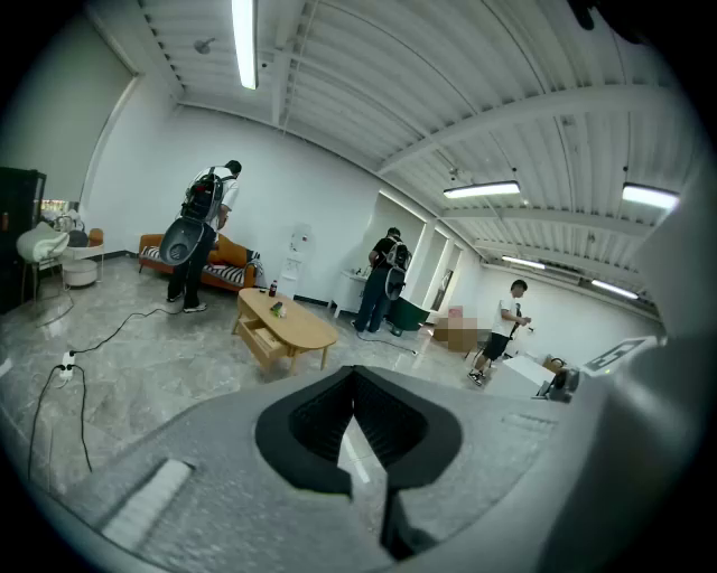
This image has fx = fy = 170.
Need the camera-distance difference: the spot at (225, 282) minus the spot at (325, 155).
Approx. -0.63 m.
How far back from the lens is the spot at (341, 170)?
Approx. 2.70 m.
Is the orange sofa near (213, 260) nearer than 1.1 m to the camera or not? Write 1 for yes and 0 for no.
0
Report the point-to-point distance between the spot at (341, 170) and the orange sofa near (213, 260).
Approx. 2.51 m.
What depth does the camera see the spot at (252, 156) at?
Approx. 2.07 m.
